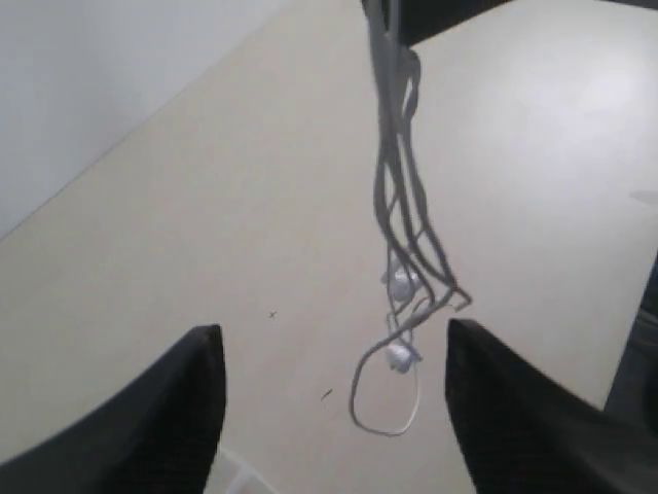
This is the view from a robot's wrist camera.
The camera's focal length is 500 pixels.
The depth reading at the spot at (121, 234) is 643 millimeters.
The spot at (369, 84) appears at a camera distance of 774 millimeters.
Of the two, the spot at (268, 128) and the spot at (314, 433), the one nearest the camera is the spot at (314, 433).
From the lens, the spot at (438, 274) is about 548 millimeters away.
